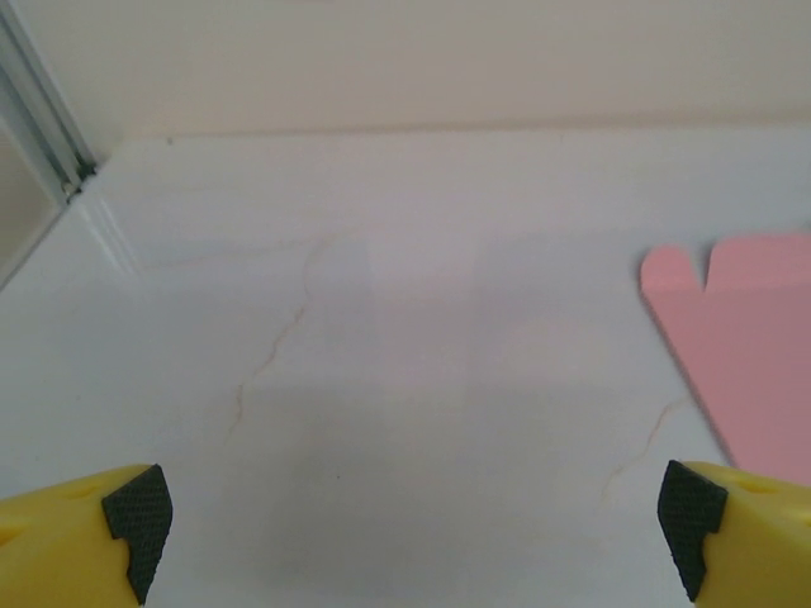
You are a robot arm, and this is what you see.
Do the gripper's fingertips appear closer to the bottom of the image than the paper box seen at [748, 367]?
Yes.
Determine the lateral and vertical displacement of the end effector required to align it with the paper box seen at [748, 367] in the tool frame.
You'd move 18.2 centimeters to the right and 7.5 centimeters down.
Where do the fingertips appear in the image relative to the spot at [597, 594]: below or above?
The fingertips appear above the spot at [597, 594] in the image.
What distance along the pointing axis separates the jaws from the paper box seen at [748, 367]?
15.7 centimeters ahead.
